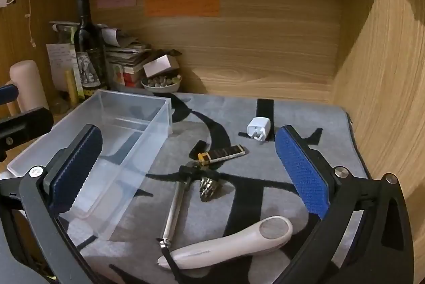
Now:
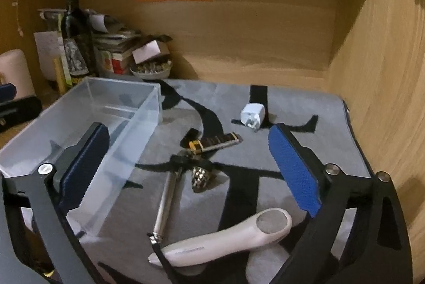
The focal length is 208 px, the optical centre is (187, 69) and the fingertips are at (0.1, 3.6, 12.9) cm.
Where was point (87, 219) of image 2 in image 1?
[99, 224]
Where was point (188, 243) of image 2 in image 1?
[195, 248]
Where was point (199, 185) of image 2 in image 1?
[206, 194]
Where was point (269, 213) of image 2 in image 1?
[271, 220]
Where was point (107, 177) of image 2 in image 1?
[119, 185]
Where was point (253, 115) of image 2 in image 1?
[259, 128]
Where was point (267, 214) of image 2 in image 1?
[269, 221]
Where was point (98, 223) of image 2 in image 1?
[109, 228]
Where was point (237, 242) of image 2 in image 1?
[241, 247]
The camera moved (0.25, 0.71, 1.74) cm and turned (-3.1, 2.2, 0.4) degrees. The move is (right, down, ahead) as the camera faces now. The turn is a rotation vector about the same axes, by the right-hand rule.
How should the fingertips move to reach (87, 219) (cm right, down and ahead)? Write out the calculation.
Match in image 1: (99, 224)
Lens distortion: too large to triangulate
Estimated depth ≈ 15.9 cm
Right of the camera ≈ -10.7 cm
Down from the camera ≈ 15.8 cm
From the fingertips = (right, down, depth) - fingertips = (-10.7, 15.8, 15.9) - (0.1, 3.6, 12.9) = (-10.8, 12.2, 3.0) cm
Is that point where the fingertips would close? no
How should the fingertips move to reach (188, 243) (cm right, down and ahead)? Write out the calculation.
Match in image 1: (195, 248)
Lens distortion: too large to triangulate
Estimated depth ≈ 15.2 cm
Right of the camera ≈ 0.1 cm
Down from the camera ≈ 17.2 cm
From the fingertips = (right, down, depth) - fingertips = (0.1, 17.2, 15.2) - (0.1, 3.6, 12.9) = (0.0, 13.6, 2.3) cm
Is that point where the fingertips would close? no
